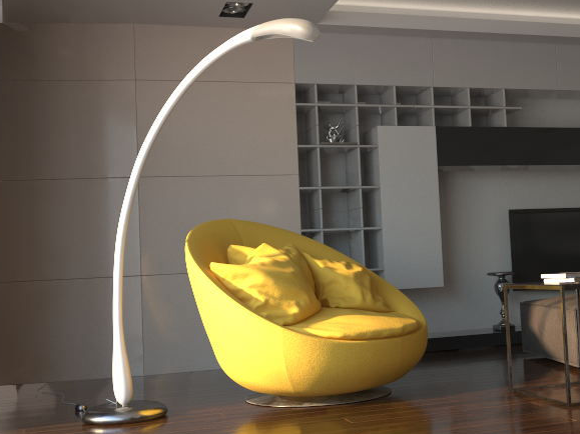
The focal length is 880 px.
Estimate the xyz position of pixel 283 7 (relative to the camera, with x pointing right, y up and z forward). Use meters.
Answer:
(-0.04, 1.45, 6.13)

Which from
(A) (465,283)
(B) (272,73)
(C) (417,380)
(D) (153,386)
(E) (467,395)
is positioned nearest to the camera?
(E) (467,395)

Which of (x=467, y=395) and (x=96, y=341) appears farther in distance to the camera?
(x=96, y=341)

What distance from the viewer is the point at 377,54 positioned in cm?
687

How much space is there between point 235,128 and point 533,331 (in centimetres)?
260

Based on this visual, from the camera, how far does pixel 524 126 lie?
7.54 m

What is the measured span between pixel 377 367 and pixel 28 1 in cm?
338

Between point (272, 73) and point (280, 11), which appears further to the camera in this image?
point (272, 73)

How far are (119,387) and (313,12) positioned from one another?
3.06 metres

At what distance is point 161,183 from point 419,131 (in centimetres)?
203

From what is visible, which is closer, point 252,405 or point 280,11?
point 252,405

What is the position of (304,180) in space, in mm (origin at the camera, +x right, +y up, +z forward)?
(115, 291, 7048)

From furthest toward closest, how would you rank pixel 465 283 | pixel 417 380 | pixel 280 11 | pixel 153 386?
pixel 465 283
pixel 280 11
pixel 153 386
pixel 417 380

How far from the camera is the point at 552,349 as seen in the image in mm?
5445

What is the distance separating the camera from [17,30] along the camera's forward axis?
21.1ft

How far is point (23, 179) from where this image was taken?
20.9 feet

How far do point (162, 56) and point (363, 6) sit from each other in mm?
1563

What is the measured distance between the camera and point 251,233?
17.3 ft

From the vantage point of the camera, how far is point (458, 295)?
287 inches

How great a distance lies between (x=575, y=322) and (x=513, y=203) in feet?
8.25

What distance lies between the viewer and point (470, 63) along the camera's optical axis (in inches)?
278

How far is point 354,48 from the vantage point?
6.83 m

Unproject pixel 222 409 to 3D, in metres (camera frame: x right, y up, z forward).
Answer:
(-0.33, -0.98, 4.56)
